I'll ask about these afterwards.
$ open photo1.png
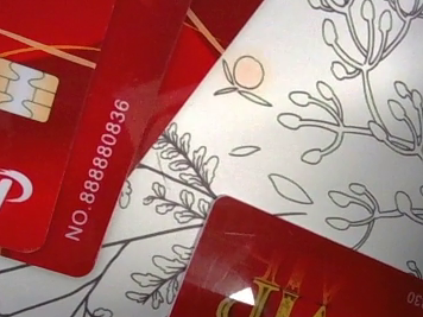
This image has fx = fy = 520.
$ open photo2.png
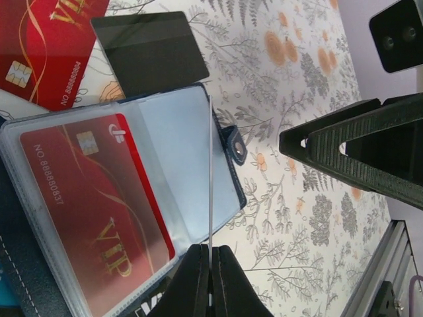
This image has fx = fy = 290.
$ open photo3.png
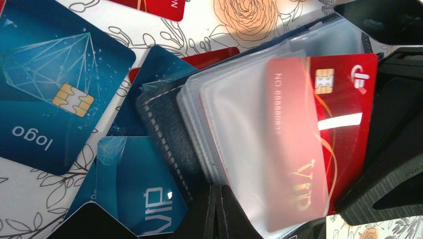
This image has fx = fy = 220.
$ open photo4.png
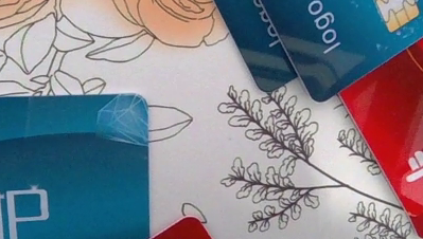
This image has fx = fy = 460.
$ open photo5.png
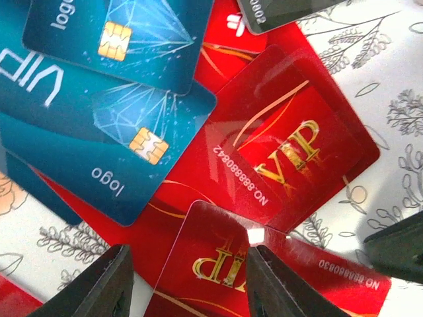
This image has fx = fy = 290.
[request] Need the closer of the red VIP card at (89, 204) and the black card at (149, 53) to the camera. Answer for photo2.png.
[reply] The red VIP card is closer.
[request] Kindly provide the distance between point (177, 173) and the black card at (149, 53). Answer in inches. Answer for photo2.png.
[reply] My estimate is 3.3 inches.
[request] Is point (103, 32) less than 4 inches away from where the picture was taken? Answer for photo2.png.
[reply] No.
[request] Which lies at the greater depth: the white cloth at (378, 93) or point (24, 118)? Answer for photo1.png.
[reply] The more distant is the white cloth at (378, 93).
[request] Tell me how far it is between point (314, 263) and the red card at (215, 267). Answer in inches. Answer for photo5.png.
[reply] Around 1.5 inches.
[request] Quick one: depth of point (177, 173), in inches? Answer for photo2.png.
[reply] 6.9 inches.
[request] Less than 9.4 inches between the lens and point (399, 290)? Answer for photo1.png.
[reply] Yes.
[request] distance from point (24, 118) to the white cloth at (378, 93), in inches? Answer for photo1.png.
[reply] My estimate is 3.0 inches.
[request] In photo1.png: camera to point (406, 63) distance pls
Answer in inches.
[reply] Its depth is about 4.7 inches.
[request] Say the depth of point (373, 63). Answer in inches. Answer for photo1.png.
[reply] Its depth is about 4.6 inches.
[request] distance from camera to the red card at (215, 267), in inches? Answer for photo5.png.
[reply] I'd estimate 4.0 inches.
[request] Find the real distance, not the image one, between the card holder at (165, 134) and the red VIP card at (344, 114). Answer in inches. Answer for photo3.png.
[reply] 3.2 inches
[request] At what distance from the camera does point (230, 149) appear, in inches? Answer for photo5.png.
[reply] I'd say 4.0 inches.
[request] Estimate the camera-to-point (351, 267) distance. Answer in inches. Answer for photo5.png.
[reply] I'd estimate 4.5 inches.
